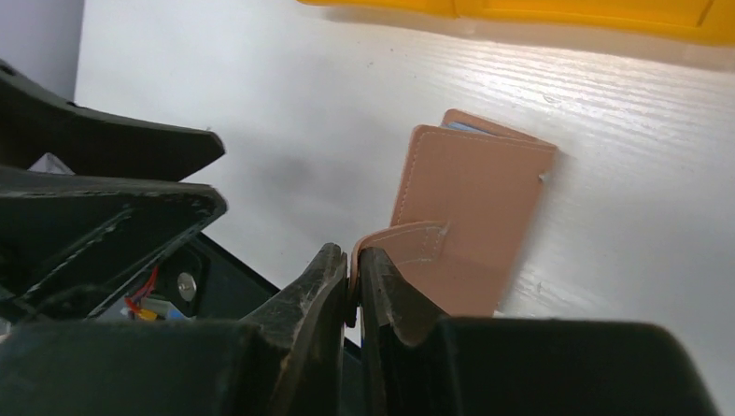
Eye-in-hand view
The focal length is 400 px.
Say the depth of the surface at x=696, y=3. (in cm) About 15.2 cm.
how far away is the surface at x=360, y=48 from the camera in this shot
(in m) About 0.280 m.
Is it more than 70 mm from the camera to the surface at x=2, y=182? Yes.
